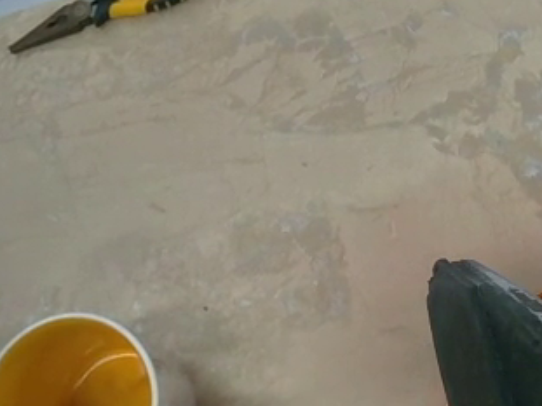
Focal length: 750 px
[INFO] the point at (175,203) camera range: 512 mm.
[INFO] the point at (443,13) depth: 540 mm.
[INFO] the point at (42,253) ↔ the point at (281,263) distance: 162 mm.
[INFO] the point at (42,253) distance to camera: 508 mm.
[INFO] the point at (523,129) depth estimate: 510 mm.
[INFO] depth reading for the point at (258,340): 481 mm.
